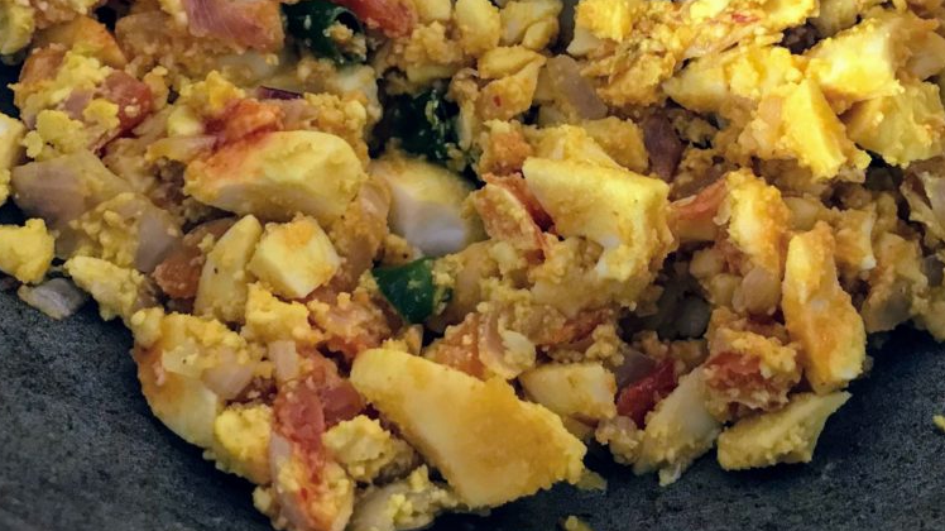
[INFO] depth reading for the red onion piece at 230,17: 27.3 centimetres
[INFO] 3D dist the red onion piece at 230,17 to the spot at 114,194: 3.1 centimetres
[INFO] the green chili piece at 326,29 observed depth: 28.0 centimetres
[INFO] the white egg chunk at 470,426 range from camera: 24.7 centimetres
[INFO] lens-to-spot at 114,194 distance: 26.4 centimetres
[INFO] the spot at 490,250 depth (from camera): 27.1 centimetres
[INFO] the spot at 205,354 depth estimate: 25.0 centimetres
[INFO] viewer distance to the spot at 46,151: 26.3 centimetres
